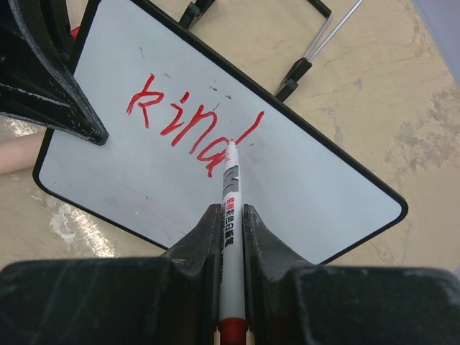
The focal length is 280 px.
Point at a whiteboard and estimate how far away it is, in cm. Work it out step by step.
Position in the image: (149, 185)
Opposite edges: (83, 90), (378, 231)
Span in the image = √((378 − 83)² + (231 − 90)²) = 327 px
Actual span ≈ 27.0 cm
Depth = focal length × actual span ÷ span in the image = 280 × 27.0 ÷ 327 = 23.1 cm
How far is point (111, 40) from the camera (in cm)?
17.8
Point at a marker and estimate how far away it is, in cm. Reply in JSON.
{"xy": [232, 325], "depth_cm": 8.3}
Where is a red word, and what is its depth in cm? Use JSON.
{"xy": [157, 96], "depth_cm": 19.8}
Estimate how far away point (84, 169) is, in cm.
25.1
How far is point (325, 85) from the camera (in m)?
0.409
